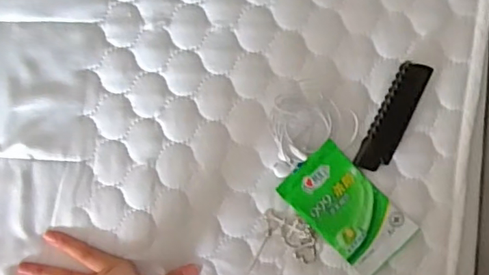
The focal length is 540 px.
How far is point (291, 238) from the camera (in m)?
0.508
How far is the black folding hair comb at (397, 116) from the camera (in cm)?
49.2
